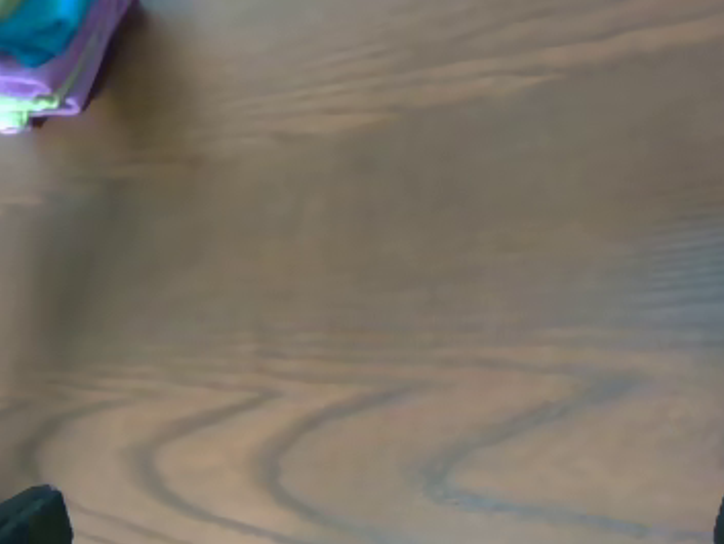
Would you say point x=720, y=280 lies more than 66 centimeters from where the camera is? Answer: No.
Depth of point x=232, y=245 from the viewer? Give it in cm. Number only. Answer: 44.8
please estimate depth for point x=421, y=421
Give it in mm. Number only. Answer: 328
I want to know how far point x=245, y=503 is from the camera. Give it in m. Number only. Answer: 0.358
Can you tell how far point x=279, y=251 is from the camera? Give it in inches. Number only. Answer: 16.7
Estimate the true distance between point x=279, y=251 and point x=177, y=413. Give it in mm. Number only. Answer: 118
